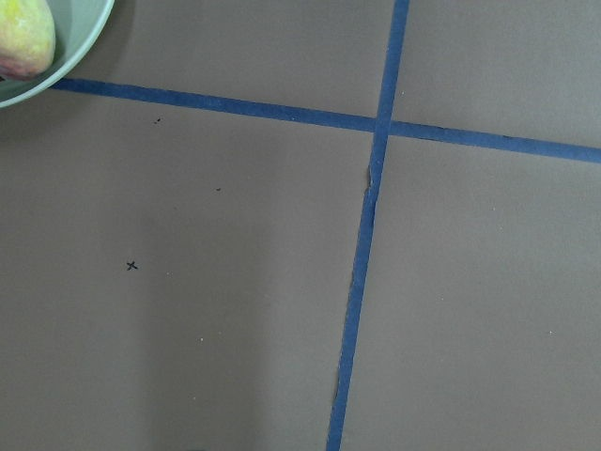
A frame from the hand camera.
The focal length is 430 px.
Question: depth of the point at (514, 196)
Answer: It's about 31.1 centimetres away.

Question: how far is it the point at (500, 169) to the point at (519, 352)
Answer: They're about 13.5 centimetres apart.

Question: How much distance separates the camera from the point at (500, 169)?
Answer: Roughly 31.0 centimetres from the viewpoint.

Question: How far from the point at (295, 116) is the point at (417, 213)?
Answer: Somewhere around 11.2 centimetres.

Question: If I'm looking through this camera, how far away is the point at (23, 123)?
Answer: Close to 31.4 centimetres.

